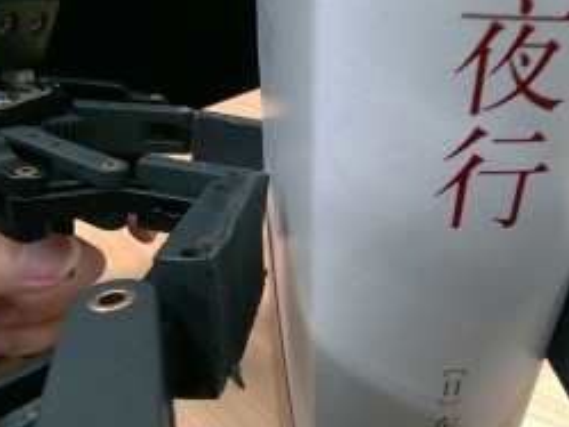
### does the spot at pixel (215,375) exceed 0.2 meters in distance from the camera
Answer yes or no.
No.

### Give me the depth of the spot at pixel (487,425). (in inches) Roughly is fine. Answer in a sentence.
Measured from the camera, the spot at pixel (487,425) is 3 inches away.

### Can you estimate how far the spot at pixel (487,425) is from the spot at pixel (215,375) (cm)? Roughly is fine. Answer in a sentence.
The Euclidean distance from the spot at pixel (215,375) to the spot at pixel (487,425) measures 5 centimeters.

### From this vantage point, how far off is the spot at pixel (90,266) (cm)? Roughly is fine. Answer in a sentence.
The spot at pixel (90,266) has a depth from the camera of 22 centimeters.

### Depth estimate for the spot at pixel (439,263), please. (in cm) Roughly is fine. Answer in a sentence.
From the lens, the spot at pixel (439,263) is about 6 centimeters away.

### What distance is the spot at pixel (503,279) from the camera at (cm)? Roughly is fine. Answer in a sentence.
Seen from the camera, the spot at pixel (503,279) lies at a depth of 6 centimeters.

